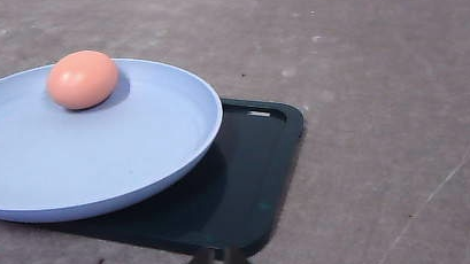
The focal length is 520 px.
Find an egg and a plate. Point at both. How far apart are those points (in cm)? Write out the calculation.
Egg: pixel (83, 78), depth ≈ 39.2 cm
Plate: pixel (14, 156), depth ≈ 35.8 cm
Offset across the image ≈ 6.9 cm
Depth offset = 39.2 − 35.8 = 3.4 cm
Total distance = √(offset across the image² + depth offset²) = √(6.9² + 3.4²) = 7.7 cm
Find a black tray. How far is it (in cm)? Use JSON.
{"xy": [223, 207], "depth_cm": 31.2}
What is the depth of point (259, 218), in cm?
29.7
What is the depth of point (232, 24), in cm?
57.7
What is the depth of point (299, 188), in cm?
33.1
